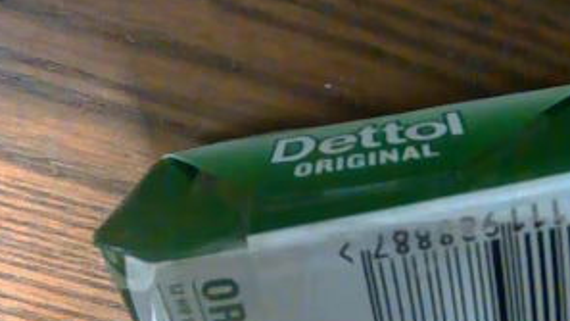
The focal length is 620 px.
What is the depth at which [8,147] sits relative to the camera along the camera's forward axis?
8.3cm

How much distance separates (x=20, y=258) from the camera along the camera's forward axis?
0.295 ft

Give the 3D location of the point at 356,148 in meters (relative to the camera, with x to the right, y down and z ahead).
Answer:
(0.008, -0.001, 0.066)

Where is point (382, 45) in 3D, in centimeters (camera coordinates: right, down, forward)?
(1.2, -1.4, 7.4)

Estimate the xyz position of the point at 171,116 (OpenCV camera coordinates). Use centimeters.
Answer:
(-1.4, -0.6, 7.9)

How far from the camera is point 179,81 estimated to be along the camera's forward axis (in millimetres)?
78

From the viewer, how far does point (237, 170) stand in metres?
0.068

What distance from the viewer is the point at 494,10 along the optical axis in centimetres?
7.1

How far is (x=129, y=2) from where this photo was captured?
0.074 metres

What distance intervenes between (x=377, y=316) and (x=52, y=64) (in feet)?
0.164

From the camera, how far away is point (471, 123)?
0.213 ft

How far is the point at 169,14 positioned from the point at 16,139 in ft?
0.088

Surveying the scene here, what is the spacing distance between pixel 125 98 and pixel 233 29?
0.016 metres

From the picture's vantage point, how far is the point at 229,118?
0.079 meters

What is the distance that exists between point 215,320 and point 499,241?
0.026 metres

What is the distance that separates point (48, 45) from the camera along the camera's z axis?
0.077m
